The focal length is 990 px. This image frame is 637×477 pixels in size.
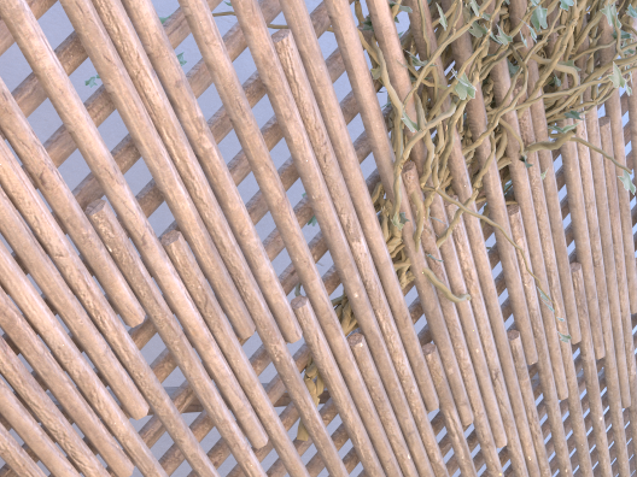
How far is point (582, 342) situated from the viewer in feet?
8.46

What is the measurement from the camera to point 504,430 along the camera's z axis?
7.88 ft

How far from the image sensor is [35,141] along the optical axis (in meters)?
1.34

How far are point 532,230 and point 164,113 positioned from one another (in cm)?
103

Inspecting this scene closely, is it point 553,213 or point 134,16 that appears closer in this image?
point 134,16

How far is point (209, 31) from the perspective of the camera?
152 cm

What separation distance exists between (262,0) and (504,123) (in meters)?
0.61

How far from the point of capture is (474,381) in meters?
2.23

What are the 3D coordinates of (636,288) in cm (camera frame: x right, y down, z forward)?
(79, 14, 268)

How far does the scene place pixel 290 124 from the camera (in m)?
1.68

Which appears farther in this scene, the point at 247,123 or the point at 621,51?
the point at 621,51

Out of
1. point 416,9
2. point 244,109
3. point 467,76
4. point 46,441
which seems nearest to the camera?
point 46,441

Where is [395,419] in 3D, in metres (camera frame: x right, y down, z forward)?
(0.16, 0.36, 2.06)

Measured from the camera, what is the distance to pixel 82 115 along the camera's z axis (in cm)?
139

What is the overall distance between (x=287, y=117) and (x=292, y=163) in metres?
0.13

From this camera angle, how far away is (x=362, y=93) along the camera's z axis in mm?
1786

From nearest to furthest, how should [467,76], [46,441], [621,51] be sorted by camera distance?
[46,441] < [467,76] < [621,51]

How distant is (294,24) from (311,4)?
1.92 m

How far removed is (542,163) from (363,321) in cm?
56

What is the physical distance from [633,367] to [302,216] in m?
1.37

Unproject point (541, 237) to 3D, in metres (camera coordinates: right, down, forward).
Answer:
(0.47, 0.01, 2.31)

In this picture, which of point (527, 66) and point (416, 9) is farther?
point (527, 66)

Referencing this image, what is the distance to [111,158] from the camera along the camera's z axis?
144 cm
